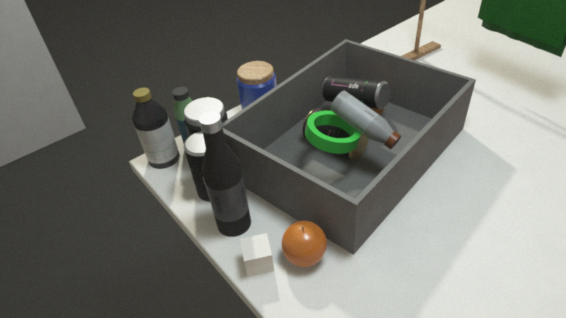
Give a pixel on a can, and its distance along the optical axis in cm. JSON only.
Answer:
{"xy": [358, 89], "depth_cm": 82.9}

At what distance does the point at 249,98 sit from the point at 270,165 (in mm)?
272

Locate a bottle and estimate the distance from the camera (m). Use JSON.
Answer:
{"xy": [154, 130], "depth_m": 0.816}

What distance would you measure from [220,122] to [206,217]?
23.6cm

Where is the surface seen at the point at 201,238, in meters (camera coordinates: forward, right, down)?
(0.739, -0.140, 0.137)

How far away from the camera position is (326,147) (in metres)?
0.75

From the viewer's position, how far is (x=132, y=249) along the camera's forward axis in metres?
1.79

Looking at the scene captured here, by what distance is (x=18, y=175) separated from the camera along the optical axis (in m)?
2.19

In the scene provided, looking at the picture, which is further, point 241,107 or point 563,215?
point 241,107

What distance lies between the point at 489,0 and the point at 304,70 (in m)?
0.40

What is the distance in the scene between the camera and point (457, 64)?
108.8 cm

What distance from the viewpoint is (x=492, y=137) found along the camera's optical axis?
2.874ft

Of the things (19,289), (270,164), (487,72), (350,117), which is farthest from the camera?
(19,289)

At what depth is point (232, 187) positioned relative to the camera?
66.3cm

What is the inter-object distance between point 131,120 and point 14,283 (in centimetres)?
106.8

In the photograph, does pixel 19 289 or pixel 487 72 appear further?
pixel 19 289

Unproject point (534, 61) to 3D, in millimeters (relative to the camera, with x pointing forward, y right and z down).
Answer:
(1072, 624, -242)

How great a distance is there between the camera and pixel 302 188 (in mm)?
685

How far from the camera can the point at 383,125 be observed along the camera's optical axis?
0.74 metres
